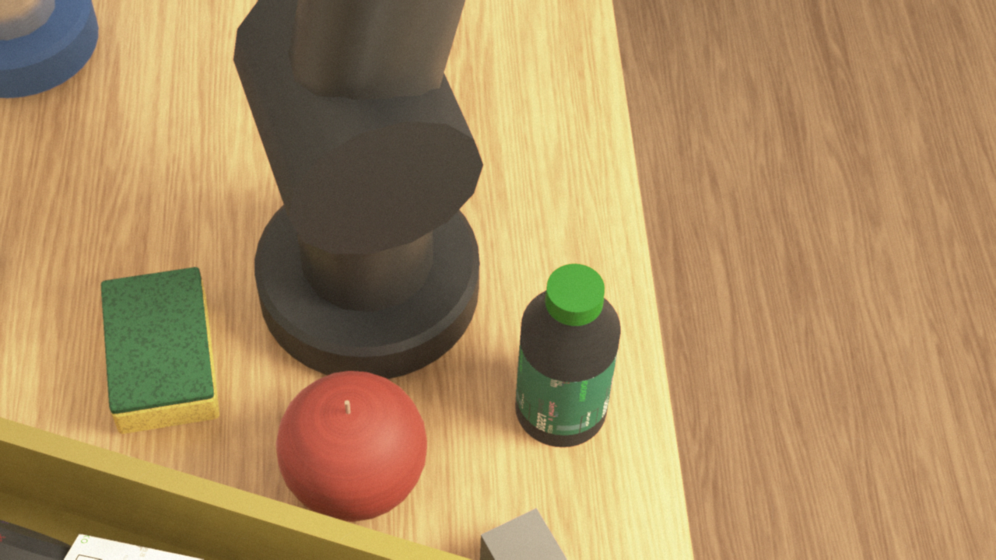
What is the direct line distance between the bottle located at (566, 358) and the sponge located at (158, 351)? 23.7 centimetres
For the log: distance between the spot at pixel (536, 407) and the spot at pixel (83, 522)? 25.4 centimetres
What depth would a depth sensor at the camera report for the sponge located at (158, 351)? 85.4 centimetres
Where along the depth axis is the spot at pixel (361, 421), counting from the camera? 78.2 centimetres
is the spot at pixel (536, 407) more distant from the lens than the spot at pixel (618, 71) No
Does the bottle located at (566, 358) fall at a range of less than 37 centimetres from the camera? No
I want to know how far the spot at pixel (306, 180) is from the camera. 72.2 centimetres
Tell me if the spot at pixel (134, 106) is beyond 180 centimetres from the camera. No
